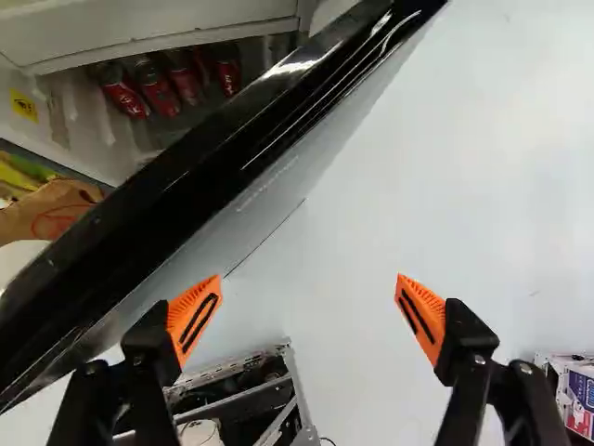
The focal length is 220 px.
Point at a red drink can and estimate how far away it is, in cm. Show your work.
Location: (182, 76)
Opposite edges: (172, 82), (193, 72)
Size in the image = √((193 - 172)² + (82 - 72)²) = 23 px
Physical size ≈ 4.4 cm
Distance from the camera = focal length × physical size / size in the image = 220 × 4.4 / 23 = 42.1 cm
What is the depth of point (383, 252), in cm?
99.4
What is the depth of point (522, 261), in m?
1.131
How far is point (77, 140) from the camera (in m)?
0.317
